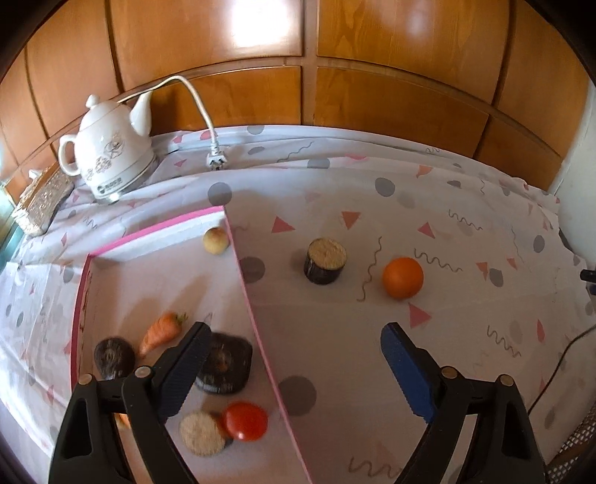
Prompt: Depth to point (330, 225), please.
(A) 5.5 inches
(B) 10.1 inches
Response: (B)

Prompt: Depth of point (323, 430) from the viewer?
(A) 1.4 inches
(B) 2.7 inches
(C) 5.2 inches
Response: (C)

Prompt: Would point (397, 247) be farther from the viewpoint than point (232, 153)?
(A) No
(B) Yes
Response: (A)

Prompt: I'd like the distance from the camera to point (196, 99).
(A) 5.8 inches
(B) 9.7 inches
(C) 16.0 inches
(D) 26.7 inches
Response: (B)

Prompt: Of point (424, 426) and point (375, 260), which is a longer way from the camera?
(A) point (424, 426)
(B) point (375, 260)
Response: (B)

